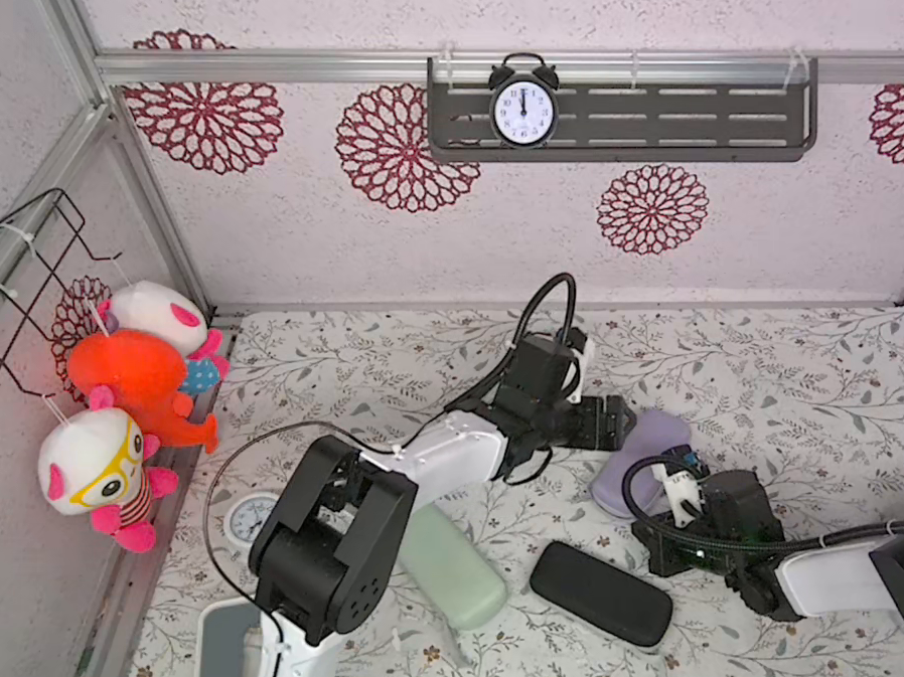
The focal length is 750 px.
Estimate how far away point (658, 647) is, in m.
0.868
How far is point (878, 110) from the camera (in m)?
1.022
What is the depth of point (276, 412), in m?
1.110
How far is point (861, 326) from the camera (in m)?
1.220
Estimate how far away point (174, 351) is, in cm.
96.7
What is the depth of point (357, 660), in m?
0.877
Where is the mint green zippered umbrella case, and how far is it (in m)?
(464, 583), 0.910 m
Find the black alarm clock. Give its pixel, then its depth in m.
(524, 113), 0.920 m
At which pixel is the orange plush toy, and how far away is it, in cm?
(123, 368), 91.6 cm
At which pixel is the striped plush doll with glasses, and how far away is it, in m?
(93, 461), 0.813 m
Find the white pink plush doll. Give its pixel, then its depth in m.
(145, 307), 0.961 m
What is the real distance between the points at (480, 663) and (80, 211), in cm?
70.2
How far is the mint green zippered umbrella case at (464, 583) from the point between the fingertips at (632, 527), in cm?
22.9
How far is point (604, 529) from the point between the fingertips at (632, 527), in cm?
3.9
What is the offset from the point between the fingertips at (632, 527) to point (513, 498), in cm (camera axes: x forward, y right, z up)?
4.0, -15.5, 3.2
